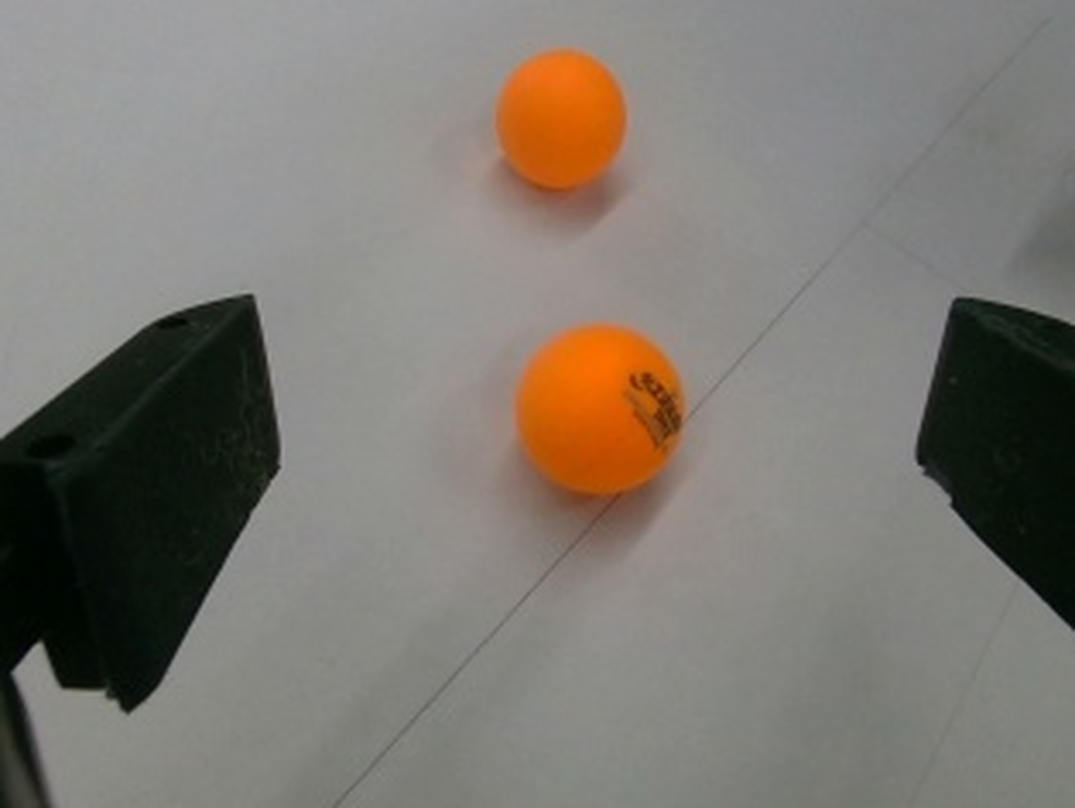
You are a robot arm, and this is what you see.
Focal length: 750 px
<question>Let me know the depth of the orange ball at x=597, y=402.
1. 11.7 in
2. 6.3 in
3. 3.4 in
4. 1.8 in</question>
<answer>2. 6.3 in</answer>
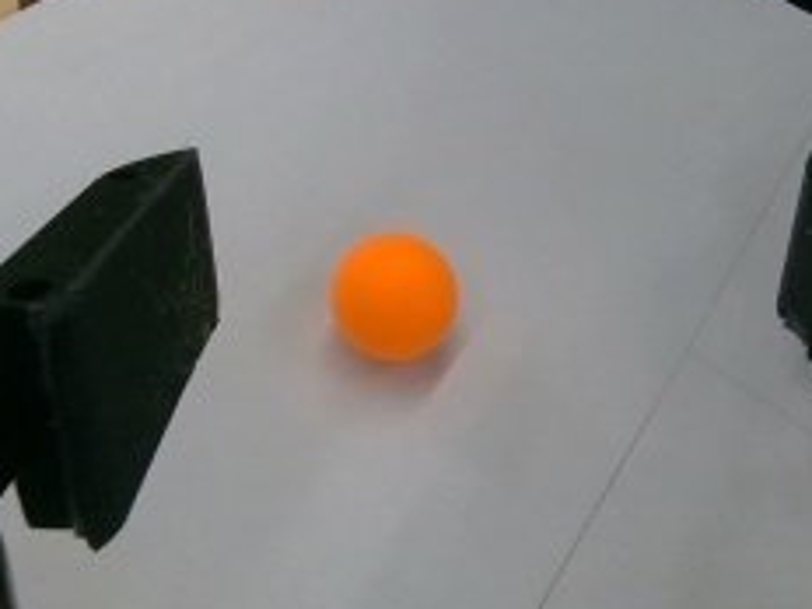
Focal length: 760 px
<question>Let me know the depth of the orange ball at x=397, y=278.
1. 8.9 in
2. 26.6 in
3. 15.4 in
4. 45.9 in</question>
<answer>1. 8.9 in</answer>
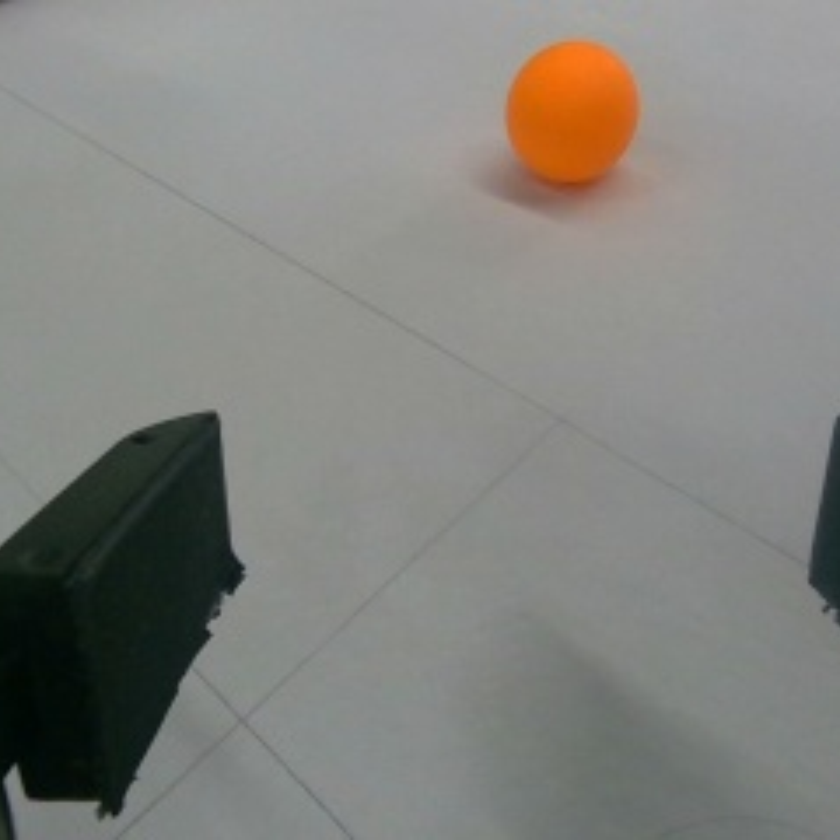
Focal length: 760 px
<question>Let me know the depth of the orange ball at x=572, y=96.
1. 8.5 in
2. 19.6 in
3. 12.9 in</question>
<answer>1. 8.5 in</answer>
